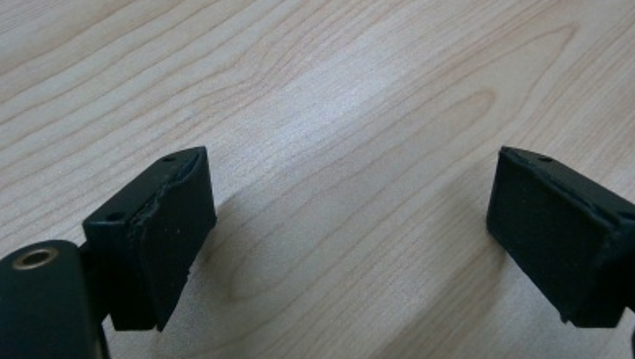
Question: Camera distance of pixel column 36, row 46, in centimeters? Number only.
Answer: 13.2

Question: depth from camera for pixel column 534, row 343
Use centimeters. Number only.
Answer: 9.0

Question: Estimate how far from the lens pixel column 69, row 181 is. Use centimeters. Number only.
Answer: 11.0

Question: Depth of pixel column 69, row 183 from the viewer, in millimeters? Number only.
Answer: 110

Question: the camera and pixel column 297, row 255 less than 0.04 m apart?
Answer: No.

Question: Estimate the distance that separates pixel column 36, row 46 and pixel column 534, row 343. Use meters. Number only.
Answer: 0.188

